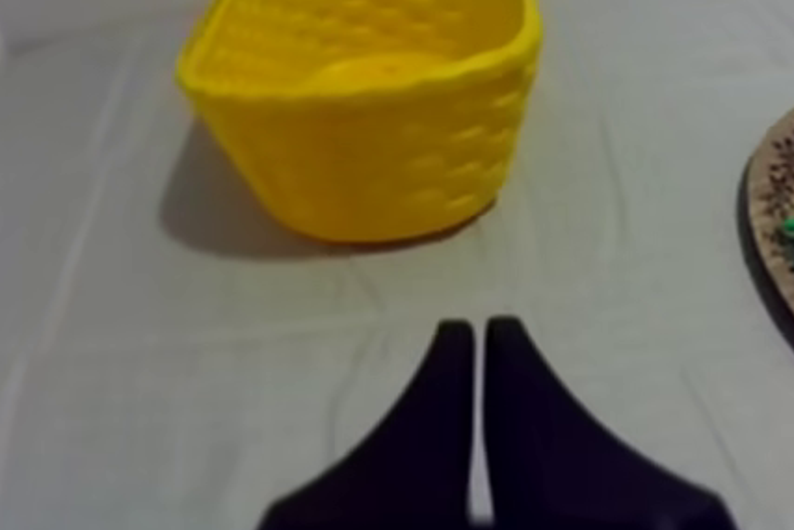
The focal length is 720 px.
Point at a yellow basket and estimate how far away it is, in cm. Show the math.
Position in the image: (335, 129)
Edge pixels: (179, 79), (532, 79)
Apparent span = 532 − 179 = 353 px
True span ≈ 18.1 cm
Distance = focal length × true span / apparent span = 720 × 18.1 / 353 = 36.9 cm
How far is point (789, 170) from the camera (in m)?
0.428
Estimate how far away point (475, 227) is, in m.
0.420
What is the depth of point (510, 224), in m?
0.421
